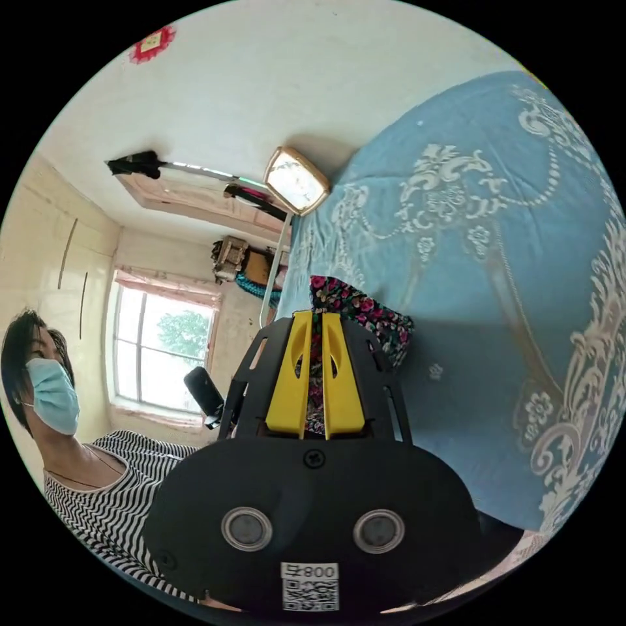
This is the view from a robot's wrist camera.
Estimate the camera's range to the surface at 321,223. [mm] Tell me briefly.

The surface at 321,223 lies at roughly 947 mm from the camera.

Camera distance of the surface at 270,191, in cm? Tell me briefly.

Along the camera's viewing axis, the surface at 270,191 is 113.2 cm out.

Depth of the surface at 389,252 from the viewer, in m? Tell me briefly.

The surface at 389,252 is at a depth of 0.477 m.

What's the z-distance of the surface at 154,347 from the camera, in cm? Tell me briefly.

The surface at 154,347 sits 296.9 cm from the camera.

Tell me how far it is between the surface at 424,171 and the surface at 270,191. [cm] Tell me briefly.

From the surface at 424,171 to the surface at 270,191 it is 112.3 cm.

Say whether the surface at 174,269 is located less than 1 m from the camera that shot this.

no

